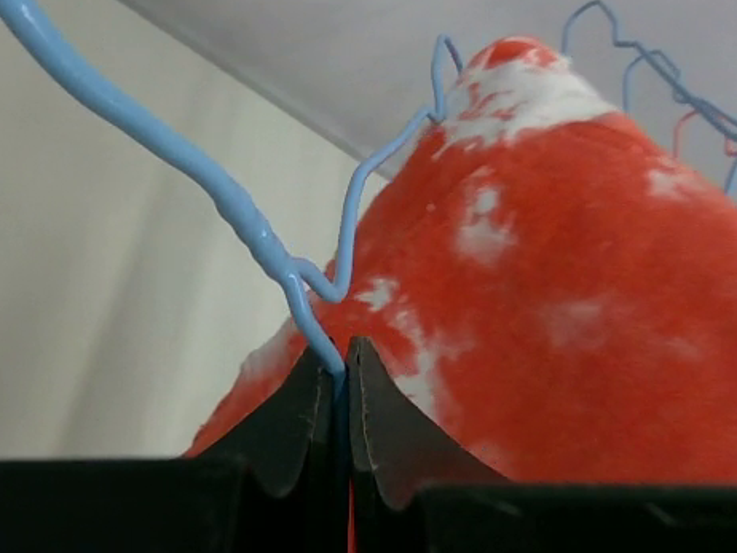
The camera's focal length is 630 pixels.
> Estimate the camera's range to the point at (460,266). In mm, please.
Approx. 194 millimeters.
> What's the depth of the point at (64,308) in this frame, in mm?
Approx. 462 millimeters.
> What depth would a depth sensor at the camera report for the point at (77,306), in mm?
Approx. 469 millimeters.
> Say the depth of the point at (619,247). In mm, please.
Approx. 180 millimeters.
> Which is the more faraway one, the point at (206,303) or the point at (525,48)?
The point at (206,303).
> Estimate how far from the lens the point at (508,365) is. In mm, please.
Approx. 181 millimeters.
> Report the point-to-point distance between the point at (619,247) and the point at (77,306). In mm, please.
Approx. 416 millimeters.
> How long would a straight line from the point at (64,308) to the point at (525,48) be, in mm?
Approx. 384 millimeters.
